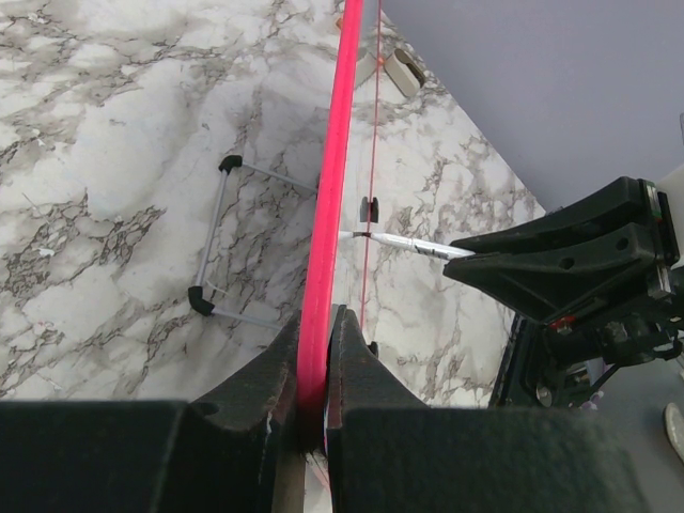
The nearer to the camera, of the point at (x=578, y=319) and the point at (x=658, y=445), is the point at (x=578, y=319).
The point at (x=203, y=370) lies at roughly 13.3 in from the camera.
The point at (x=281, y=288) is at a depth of 16.0 in.
